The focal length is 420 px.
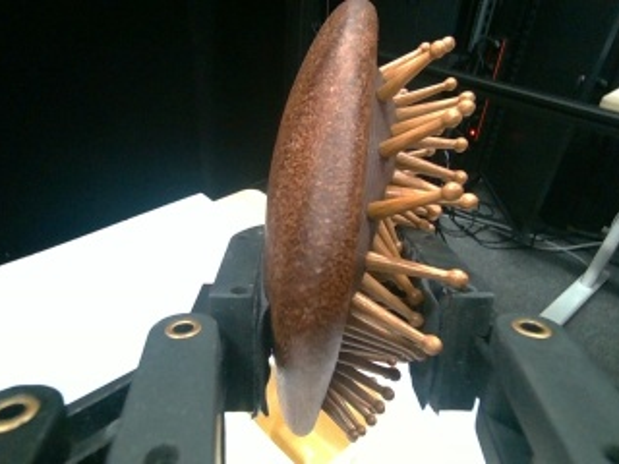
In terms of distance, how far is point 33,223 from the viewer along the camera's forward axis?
103.1 cm

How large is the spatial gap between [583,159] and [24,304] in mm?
1862

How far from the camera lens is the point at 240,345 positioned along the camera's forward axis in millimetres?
75

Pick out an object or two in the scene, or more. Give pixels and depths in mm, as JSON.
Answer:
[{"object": "cup", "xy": [302, 445], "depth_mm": 343}, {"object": "brush", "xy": [322, 211], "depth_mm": 67}]

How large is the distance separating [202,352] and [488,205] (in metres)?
2.156

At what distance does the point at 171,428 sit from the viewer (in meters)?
0.049

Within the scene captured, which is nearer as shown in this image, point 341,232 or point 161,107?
point 341,232

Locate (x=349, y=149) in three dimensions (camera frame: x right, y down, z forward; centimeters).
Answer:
(0.6, -1.3, 6.7)

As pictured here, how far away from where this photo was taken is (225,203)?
66.7cm

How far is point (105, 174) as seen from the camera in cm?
112.2

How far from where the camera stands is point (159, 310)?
0.457 m

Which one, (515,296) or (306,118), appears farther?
(515,296)

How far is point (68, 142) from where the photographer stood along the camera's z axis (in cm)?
100.3

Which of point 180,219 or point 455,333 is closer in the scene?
point 455,333

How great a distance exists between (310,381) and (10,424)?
0.149ft

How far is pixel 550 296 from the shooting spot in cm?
153.4

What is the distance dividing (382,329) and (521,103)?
1.024m

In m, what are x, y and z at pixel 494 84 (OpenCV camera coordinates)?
(0.426, -0.343, 0.983)
